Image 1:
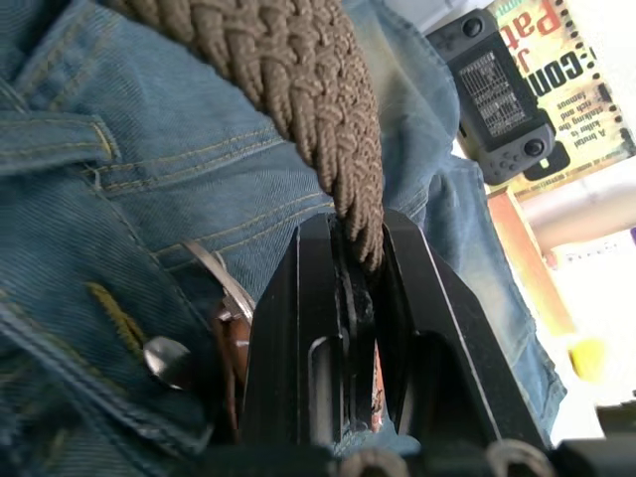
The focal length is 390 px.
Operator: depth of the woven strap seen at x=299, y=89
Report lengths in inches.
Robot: 2.4 inches
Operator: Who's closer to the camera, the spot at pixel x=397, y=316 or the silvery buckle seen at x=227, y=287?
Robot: The spot at pixel x=397, y=316
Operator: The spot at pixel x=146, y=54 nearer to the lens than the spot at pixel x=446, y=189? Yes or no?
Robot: Yes
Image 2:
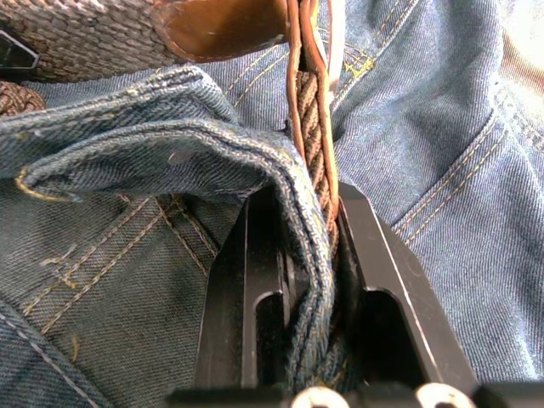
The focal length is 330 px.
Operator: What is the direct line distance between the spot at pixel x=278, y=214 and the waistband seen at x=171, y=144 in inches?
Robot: 1.1 inches
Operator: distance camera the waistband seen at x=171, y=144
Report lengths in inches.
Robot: 2.8 inches
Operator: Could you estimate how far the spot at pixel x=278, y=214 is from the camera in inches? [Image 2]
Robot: 2.7 inches
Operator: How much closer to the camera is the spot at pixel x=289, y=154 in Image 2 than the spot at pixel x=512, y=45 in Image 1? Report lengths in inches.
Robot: 18.9 inches
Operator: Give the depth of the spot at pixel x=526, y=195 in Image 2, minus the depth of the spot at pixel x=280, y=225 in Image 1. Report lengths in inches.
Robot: -1.8 inches
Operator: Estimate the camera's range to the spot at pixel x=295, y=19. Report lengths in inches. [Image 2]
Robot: 2.7 inches
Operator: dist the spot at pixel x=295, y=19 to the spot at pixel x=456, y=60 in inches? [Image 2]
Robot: 4.9 inches
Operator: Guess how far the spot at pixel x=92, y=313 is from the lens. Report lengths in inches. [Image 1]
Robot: 3.6 inches
